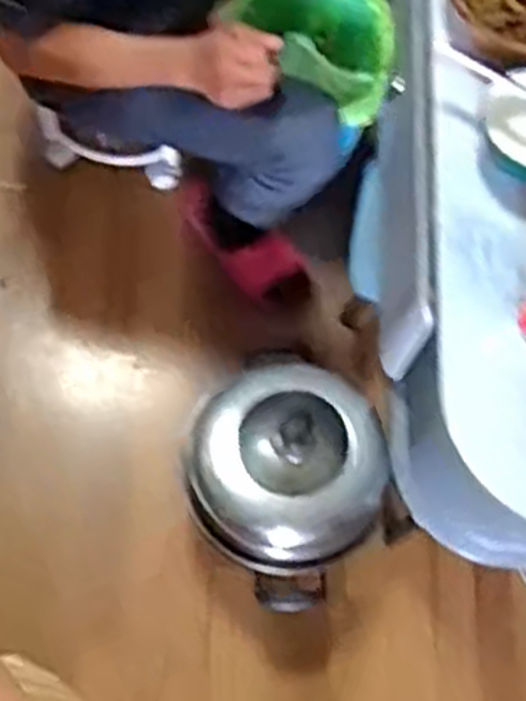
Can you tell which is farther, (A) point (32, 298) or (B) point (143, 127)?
(A) point (32, 298)

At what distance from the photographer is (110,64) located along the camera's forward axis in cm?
124.4

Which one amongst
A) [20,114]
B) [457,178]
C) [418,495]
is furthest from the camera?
[20,114]

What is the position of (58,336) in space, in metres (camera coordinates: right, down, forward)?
(-0.341, -0.023, 1.687)

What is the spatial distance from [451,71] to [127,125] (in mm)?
434

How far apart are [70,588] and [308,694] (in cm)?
40.3

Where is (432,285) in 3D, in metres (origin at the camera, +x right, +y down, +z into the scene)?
(0.211, -0.080, 1.270)

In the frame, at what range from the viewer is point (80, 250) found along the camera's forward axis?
167.9 centimetres

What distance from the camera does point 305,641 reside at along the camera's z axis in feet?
4.819

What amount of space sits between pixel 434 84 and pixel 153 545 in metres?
0.800

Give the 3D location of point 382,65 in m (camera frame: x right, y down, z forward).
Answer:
(0.175, -0.417, 1.510)

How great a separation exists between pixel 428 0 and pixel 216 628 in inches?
36.52

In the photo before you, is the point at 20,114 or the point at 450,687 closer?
the point at 450,687

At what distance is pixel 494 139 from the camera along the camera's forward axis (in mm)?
1242

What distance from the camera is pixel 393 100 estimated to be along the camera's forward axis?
4.874 ft

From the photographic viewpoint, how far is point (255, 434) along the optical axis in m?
1.345

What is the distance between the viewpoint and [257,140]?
50.47 inches

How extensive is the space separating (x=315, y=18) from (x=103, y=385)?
66.6cm

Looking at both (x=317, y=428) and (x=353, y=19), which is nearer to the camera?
(x=317, y=428)

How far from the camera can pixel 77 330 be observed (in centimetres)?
168.9

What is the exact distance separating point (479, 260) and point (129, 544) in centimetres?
71.7

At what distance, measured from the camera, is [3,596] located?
155.6 cm

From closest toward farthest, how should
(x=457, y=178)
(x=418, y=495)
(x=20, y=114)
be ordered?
1. (x=457, y=178)
2. (x=418, y=495)
3. (x=20, y=114)
